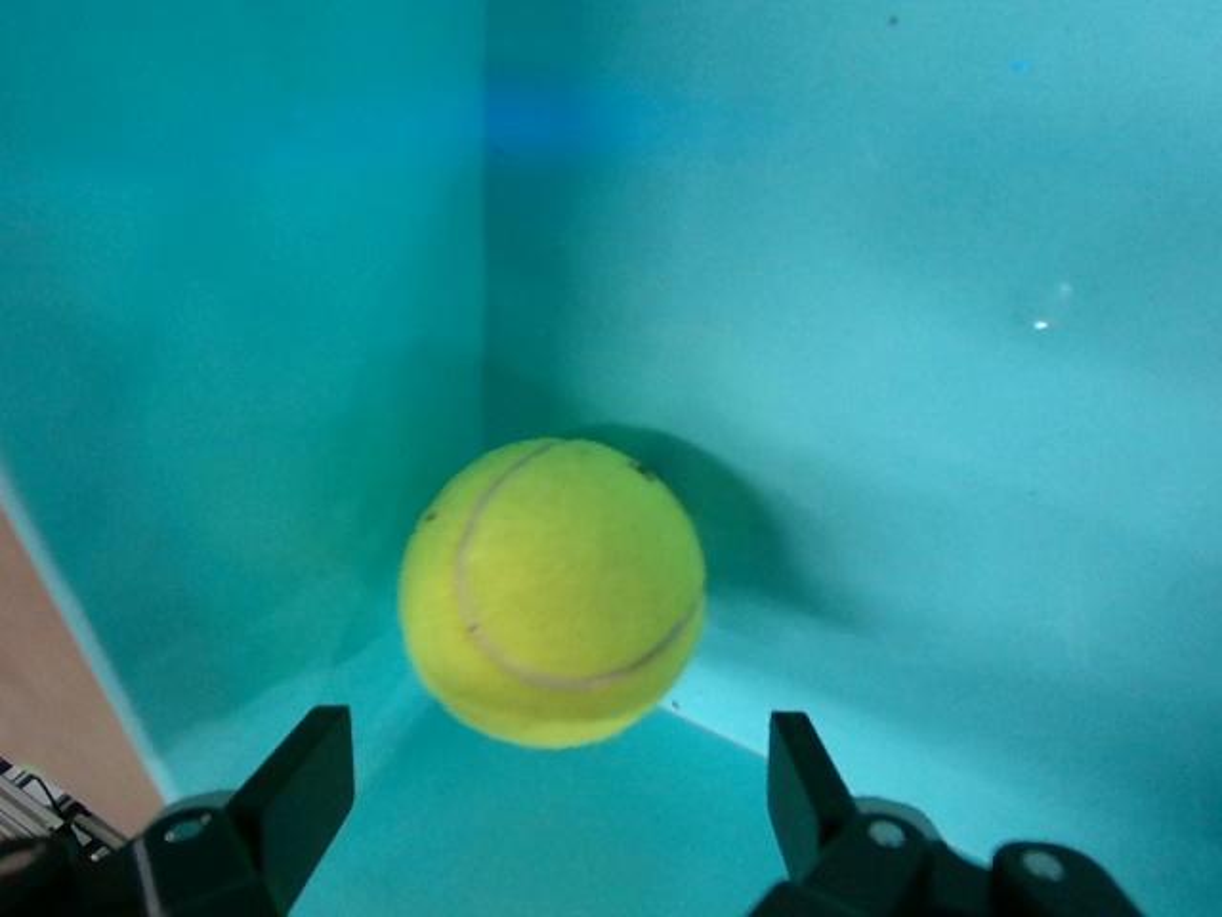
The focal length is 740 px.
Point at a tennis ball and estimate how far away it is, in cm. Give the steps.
Pixel: (550, 595)
Opposite edges: (552, 440), (552, 747)
Size in pixels = 747 - 440 = 307 px
Real size: about 6.3 cm
Depth = focal length * real size / size in pixels = 740 * 6.3 / 307 = 15.2 cm
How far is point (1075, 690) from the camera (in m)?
0.16
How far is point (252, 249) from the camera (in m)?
0.11
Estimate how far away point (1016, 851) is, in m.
0.10
